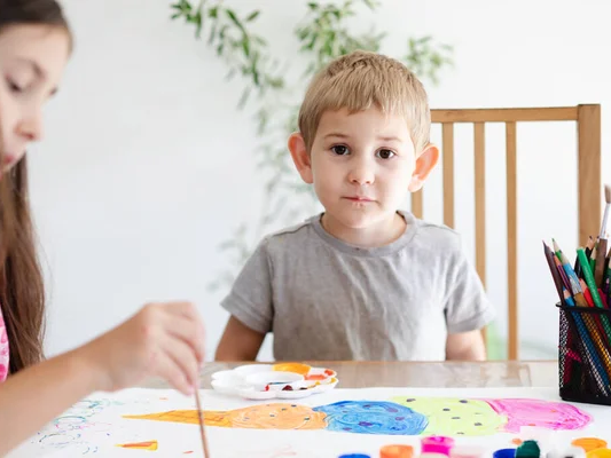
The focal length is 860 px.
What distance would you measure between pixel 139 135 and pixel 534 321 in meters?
1.35

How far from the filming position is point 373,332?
4.26 ft

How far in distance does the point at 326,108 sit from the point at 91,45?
1.69 metres

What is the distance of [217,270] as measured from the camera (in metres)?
2.76

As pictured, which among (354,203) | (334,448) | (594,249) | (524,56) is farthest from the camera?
(524,56)

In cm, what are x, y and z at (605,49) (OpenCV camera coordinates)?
(88, -52, 252)

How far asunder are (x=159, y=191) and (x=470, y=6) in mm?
1112

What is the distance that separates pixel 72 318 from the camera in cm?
280

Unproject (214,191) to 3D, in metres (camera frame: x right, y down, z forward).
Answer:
(-0.29, -0.12, 2.72)

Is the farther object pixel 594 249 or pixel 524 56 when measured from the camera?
pixel 524 56

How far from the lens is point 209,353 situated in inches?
113

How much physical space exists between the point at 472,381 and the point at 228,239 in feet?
5.79

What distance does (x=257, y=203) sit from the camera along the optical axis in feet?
8.88

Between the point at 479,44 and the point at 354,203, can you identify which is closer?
the point at 354,203

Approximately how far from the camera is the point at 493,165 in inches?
101

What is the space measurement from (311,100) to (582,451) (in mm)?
661

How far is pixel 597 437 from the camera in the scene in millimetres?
829

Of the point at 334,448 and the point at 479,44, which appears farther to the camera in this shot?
the point at 479,44

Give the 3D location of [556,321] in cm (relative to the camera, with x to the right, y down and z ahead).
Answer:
(76, 28, 263)

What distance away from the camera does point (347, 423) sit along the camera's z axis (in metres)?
0.88

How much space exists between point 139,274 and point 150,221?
18cm

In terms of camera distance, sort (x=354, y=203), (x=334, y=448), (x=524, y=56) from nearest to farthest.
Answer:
(x=334, y=448), (x=354, y=203), (x=524, y=56)

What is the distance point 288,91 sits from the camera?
2644mm
